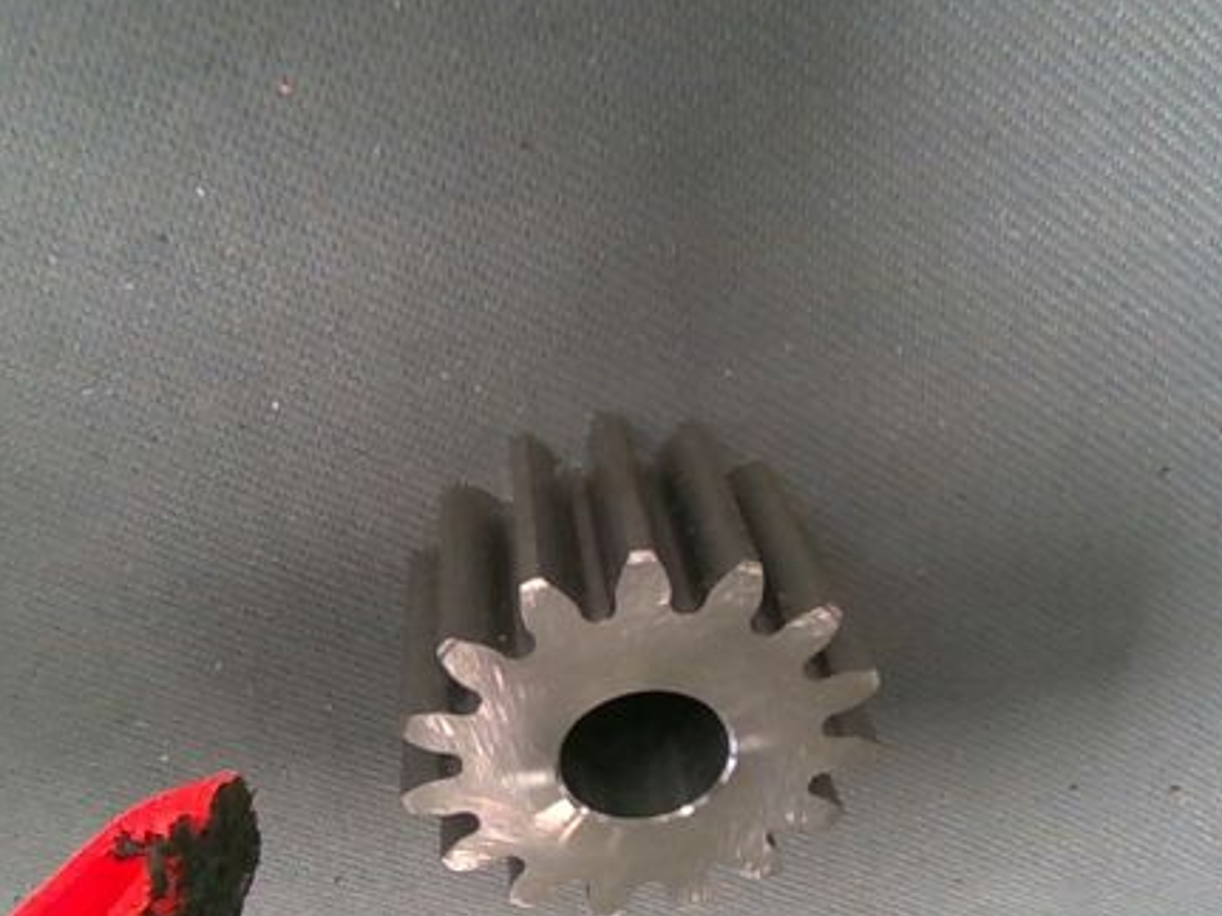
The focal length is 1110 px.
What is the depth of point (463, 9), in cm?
8.5
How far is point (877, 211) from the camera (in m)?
0.098
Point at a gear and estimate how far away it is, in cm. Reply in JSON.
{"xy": [636, 676], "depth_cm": 9.1}
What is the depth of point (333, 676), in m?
0.118
